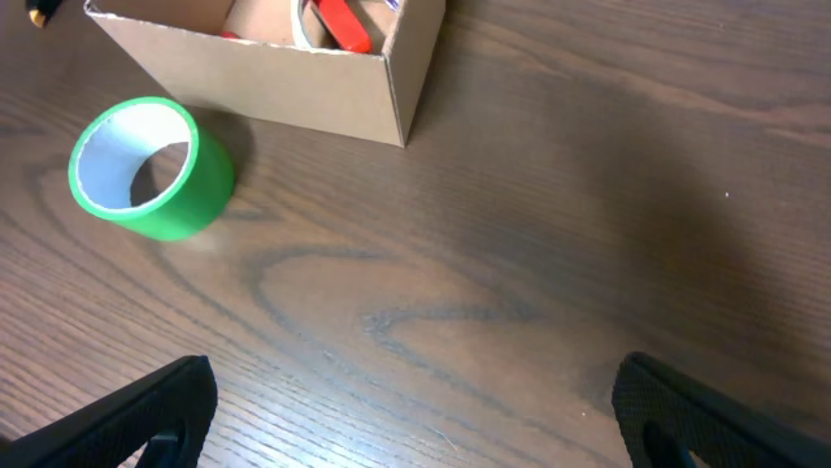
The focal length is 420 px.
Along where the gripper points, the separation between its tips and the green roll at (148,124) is 0.234 m.
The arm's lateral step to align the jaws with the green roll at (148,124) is 0.192 m left.
